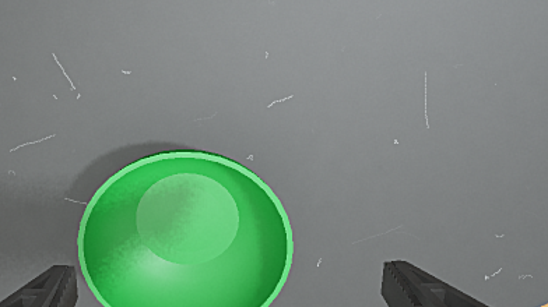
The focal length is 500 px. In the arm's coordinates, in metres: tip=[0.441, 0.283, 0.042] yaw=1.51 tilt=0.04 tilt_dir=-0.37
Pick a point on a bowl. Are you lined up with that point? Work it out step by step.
Bowl: pixel (185, 244)
Spot straight below the gripper: (220, 160)
Offset right in the picture ~ -0.021 m
Offset up in the picture ~ -0.072 m
Picture right, in the arm's axes = (cos(yaw), sin(yaw)) = (cos(1.51), sin(1.51)) = (0.061, 0.998)
Picture up, in the arm's axes = (-sin(yaw), cos(yaw)) = (-0.998, 0.061)
Move = offset right * picture right + offset up * picture up = -0.021 * (0.061, 0.998) + (-0.072) * (-0.998, 0.061) = (0.071, -0.025) m
Goal = tip + move = (0.441, 0.283) + (0.071, -0.025) = (0.512, 0.258) m
Length of the move = sqrt(0.071**2 + (-0.025)**2) = 0.075 m
Lined up (within 0.02 m)? 0.075 >= 0.02, so no
